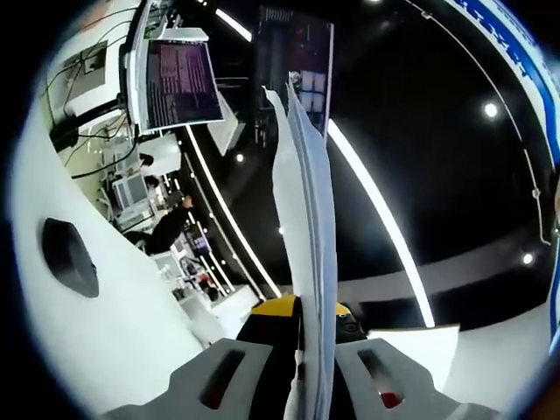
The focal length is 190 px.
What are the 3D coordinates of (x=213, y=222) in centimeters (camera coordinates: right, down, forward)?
(-265.9, 39.1, 543.5)

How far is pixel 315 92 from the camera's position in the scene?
0.61 meters

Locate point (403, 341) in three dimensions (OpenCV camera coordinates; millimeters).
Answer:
(1717, 2105, 2010)

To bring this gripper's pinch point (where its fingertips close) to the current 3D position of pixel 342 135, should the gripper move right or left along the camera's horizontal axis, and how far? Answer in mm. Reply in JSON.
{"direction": "right", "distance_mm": 463}

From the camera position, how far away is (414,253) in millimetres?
1955

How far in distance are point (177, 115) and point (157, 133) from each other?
23.028ft

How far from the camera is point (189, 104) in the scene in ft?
1.14

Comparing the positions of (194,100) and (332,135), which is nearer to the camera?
(194,100)

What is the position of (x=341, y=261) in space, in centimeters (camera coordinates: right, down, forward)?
(72.3, 81.6, 283.1)

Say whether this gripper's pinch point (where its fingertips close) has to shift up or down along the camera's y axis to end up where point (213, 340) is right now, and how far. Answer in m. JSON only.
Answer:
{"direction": "down", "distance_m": 0.560}

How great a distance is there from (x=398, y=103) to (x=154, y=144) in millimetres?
6854

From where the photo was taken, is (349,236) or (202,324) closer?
(202,324)

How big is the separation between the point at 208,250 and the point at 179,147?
4.52 m

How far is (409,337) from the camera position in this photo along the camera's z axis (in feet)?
6.64

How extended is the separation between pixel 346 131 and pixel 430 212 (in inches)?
54.30

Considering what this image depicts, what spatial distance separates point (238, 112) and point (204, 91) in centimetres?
274.8

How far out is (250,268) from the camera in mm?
5077

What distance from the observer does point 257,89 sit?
0.50 meters

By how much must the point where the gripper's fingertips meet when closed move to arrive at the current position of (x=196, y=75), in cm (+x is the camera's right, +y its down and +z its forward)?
(-27.7, -42.6, 22.9)

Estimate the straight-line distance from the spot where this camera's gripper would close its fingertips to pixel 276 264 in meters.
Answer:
4.14

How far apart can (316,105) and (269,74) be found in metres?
0.23

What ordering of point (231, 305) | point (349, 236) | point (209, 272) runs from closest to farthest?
point (349, 236)
point (231, 305)
point (209, 272)

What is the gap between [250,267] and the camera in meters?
5.03

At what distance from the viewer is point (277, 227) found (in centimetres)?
354.3

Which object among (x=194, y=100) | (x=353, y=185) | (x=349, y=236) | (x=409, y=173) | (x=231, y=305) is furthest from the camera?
(x=231, y=305)

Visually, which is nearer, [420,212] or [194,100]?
[194,100]

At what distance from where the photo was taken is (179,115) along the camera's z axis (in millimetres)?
328
